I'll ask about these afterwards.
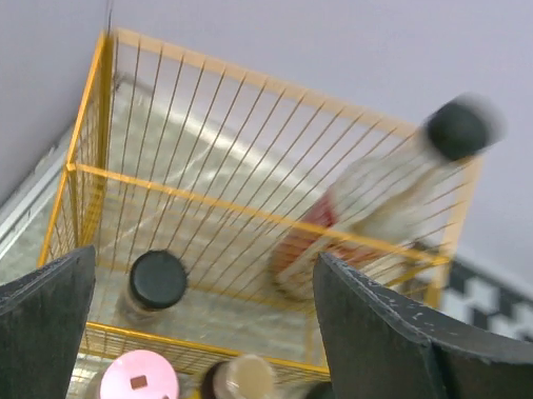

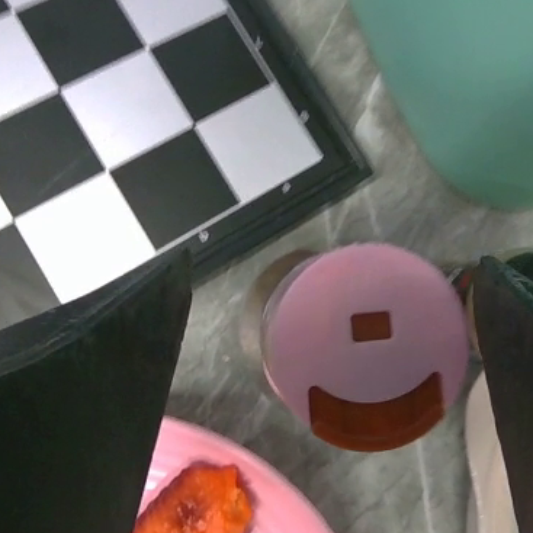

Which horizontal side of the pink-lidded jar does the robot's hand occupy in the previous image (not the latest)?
right
